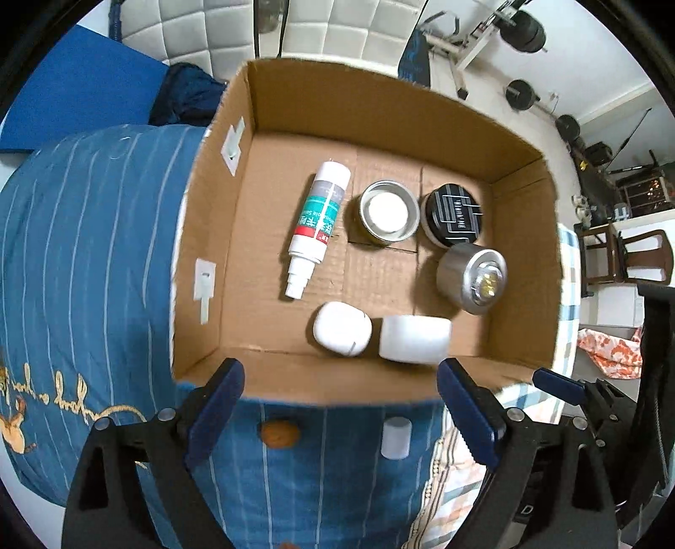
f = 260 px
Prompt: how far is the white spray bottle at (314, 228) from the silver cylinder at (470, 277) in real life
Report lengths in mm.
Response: Somewhere around 150 mm.

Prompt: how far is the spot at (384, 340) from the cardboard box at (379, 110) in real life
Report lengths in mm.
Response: Somewhere around 220 mm.

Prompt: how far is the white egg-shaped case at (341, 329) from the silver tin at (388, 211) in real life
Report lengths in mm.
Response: Somewhere around 125 mm.

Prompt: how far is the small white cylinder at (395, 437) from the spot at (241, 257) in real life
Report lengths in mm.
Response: Somewhere around 249 mm.

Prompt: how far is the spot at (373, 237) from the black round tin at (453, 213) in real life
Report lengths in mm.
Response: Somewhere around 95 mm.

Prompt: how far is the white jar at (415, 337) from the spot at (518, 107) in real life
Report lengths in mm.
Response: Somewhere around 2294 mm.

